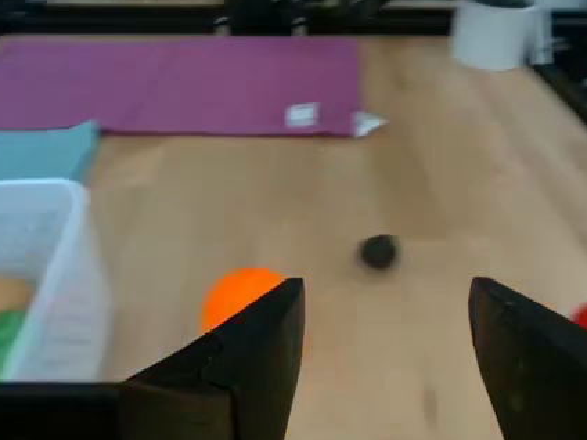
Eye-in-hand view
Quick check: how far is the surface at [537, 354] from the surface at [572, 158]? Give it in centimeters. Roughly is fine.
It comes to 41 centimeters.
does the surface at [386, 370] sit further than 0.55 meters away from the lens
no
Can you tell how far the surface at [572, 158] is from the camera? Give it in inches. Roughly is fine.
Roughly 16 inches from the viewpoint.
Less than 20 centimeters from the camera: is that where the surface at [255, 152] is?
no
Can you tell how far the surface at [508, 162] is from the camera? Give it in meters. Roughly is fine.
0.39 meters or so.
